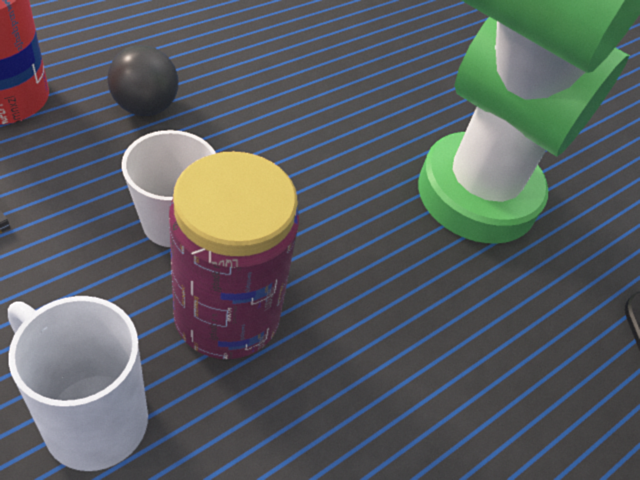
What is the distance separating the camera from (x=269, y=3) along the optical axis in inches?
31.94

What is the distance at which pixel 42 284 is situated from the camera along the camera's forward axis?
535mm

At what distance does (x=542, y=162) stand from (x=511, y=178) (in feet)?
0.456

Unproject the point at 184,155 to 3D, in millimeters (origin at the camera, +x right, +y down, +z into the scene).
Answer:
(-115, -72, 567)

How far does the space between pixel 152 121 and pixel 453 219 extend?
309 millimetres

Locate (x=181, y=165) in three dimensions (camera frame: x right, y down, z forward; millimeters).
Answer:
(-119, -64, 575)

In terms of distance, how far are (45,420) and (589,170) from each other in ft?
1.910

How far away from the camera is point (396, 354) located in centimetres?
54.5

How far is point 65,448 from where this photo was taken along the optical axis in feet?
1.389

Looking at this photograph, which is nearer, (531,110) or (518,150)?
(531,110)

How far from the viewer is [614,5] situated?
351 millimetres

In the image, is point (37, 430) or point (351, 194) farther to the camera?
point (351, 194)

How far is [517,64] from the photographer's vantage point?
18.53 inches

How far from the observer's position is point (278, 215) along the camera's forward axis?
16.52 inches

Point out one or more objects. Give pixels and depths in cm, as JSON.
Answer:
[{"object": "jar", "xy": [231, 252], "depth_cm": 40.9}, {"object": "mug", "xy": [76, 368], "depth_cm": 47.3}]

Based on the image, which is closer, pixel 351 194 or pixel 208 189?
pixel 208 189

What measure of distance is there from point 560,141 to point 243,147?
11.75 inches

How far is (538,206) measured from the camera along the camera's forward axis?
0.622m
